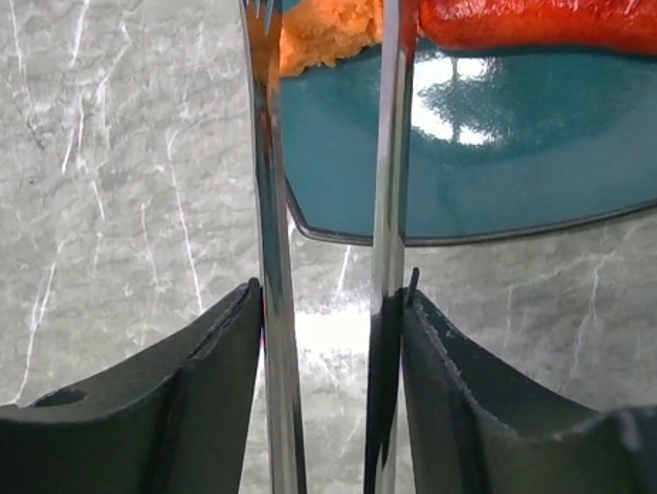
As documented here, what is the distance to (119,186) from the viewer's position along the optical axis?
286 millimetres

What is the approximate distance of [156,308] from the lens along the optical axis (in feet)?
0.942

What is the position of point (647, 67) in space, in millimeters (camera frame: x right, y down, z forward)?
(113, -63, 188)

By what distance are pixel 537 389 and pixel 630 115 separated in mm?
151

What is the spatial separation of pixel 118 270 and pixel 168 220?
0.133ft

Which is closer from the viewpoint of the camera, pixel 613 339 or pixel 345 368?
pixel 613 339

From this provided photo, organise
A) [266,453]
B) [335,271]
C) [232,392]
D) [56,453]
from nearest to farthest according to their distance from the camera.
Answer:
[56,453] < [232,392] < [335,271] < [266,453]

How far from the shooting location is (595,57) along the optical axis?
19.5 centimetres

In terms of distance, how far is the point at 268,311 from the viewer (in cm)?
14.8

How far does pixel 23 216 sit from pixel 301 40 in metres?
0.196

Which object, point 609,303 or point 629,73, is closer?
point 629,73

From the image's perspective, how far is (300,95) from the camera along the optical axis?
230mm

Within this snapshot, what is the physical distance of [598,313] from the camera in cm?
21.8

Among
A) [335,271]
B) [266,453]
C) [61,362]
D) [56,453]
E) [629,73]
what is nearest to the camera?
[56,453]

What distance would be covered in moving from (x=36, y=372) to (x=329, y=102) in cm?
22.9

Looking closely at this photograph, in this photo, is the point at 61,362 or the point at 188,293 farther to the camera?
the point at 61,362

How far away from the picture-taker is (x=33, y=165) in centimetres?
30.2

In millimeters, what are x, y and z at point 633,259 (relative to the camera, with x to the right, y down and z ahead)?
(120, 5, 211)

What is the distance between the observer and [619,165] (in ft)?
0.632

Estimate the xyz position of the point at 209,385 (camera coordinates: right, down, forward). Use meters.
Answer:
(-0.019, 0.022, 0.092)

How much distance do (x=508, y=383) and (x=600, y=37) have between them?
0.487 ft

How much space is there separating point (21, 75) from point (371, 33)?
20.3 centimetres

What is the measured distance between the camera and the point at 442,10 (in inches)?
7.51
